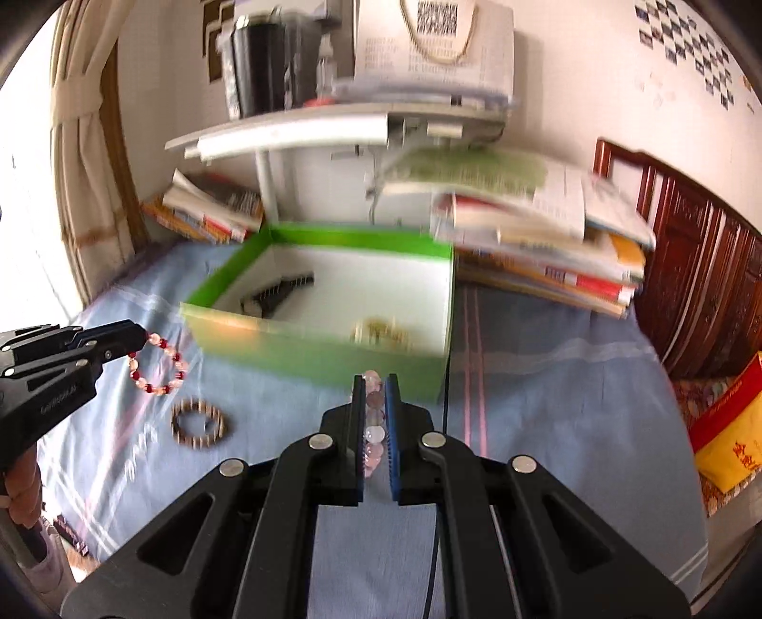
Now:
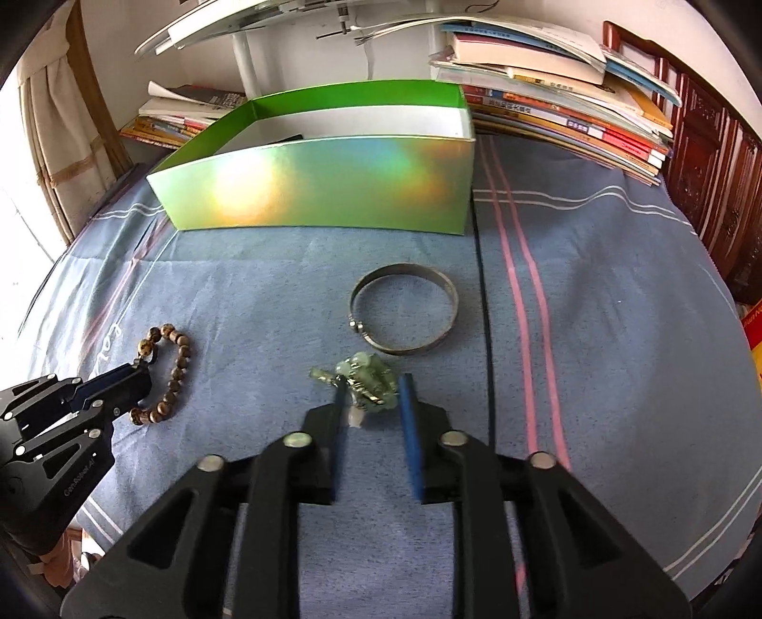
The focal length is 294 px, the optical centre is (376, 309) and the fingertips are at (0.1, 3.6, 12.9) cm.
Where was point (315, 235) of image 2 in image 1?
[323, 391]
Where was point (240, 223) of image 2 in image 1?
[261, 366]
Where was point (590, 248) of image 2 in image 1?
[536, 415]
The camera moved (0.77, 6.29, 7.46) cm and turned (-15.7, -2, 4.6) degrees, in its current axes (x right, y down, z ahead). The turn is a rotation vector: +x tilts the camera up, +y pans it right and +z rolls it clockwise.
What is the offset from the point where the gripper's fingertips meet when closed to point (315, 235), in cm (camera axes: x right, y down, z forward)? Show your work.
Match in image 1: (323, 391)
Lens distortion: too large to triangulate
Depth ~ 21.1 cm
Right of the camera ~ -4.6 cm
Down from the camera ~ -5.5 cm
From the fingertips = (right, down, depth) - fingertips = (-4.6, -5.5, 21.1) - (0.1, 3.6, 12.9) = (-4.7, -9.1, 8.2) cm
If I closed now, would that point be between the fingertips? no
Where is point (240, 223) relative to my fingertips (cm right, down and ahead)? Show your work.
Match in image 1: (261, 366)
Lens distortion: too large to triangulate
Depth ~ 22.3 cm
Right of the camera ~ -11.6 cm
Down from the camera ~ -7.3 cm
From the fingertips = (right, down, depth) - fingertips = (-11.6, -7.3, 22.3) - (0.1, 3.6, 12.9) = (-11.7, -10.9, 9.4) cm
If I closed now, would that point be between the fingertips? no
